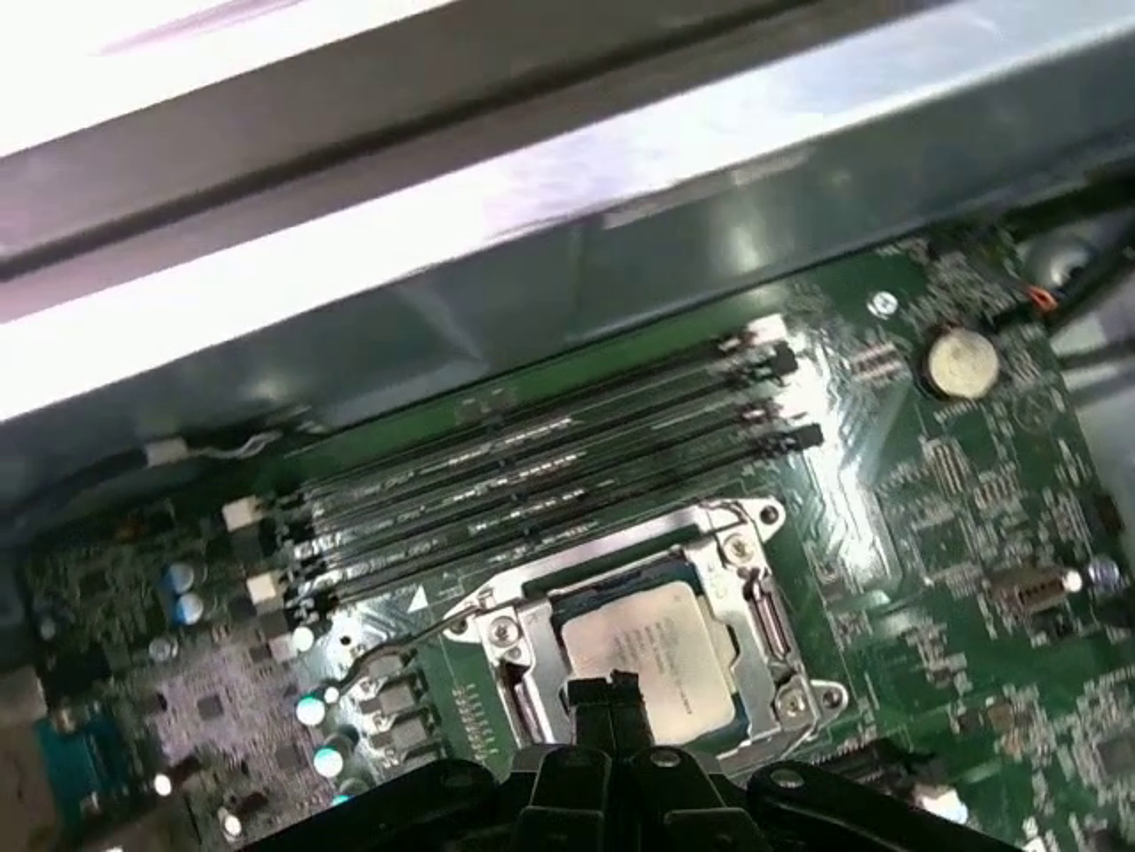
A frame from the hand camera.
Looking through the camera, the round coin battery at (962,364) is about 19.8 cm away.
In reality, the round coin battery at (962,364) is 2.1 cm wide.
